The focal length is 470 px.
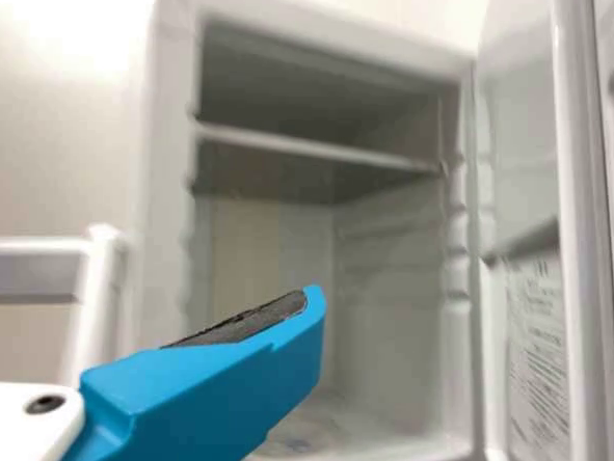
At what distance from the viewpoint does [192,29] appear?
35.1 cm

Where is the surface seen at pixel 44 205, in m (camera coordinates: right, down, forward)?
(-0.360, -0.035, 0.650)

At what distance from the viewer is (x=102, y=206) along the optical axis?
2.145 feet

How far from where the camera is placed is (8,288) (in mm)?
370

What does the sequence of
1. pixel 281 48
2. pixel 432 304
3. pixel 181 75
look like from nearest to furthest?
pixel 181 75 < pixel 281 48 < pixel 432 304

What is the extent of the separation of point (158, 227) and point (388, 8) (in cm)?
55.9

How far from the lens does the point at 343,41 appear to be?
417mm

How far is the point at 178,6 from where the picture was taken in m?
0.347

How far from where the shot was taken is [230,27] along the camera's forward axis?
1.239 ft

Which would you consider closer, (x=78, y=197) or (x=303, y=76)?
(x=303, y=76)

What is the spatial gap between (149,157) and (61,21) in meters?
0.480

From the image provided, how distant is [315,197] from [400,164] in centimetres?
20.3

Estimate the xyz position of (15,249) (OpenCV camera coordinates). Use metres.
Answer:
(-0.232, 0.015, 0.376)

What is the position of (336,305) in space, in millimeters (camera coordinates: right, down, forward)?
(42, 109, 673)

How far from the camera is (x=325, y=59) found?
42.9 centimetres

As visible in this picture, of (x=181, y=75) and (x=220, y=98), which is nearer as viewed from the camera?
(x=181, y=75)

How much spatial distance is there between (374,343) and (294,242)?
0.182 meters

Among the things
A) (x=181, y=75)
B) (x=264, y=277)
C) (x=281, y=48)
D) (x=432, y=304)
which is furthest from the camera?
(x=264, y=277)

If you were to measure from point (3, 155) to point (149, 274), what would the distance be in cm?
47.9

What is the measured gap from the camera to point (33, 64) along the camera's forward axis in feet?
2.184

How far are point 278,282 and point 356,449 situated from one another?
0.266 meters

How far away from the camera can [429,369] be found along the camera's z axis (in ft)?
1.594

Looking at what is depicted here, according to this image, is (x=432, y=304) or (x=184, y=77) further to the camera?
(x=432, y=304)
